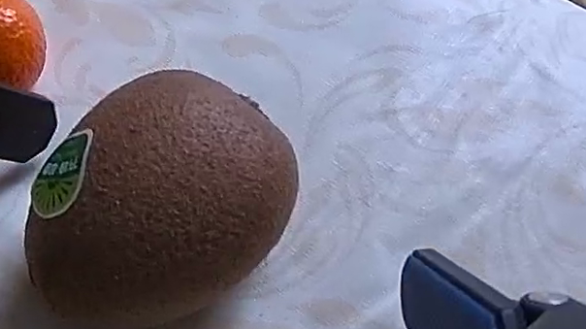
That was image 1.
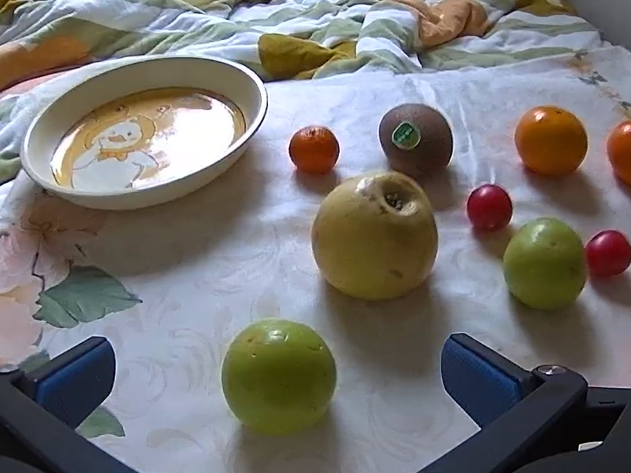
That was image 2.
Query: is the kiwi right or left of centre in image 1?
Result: Left.
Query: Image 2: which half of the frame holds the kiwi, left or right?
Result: Right.
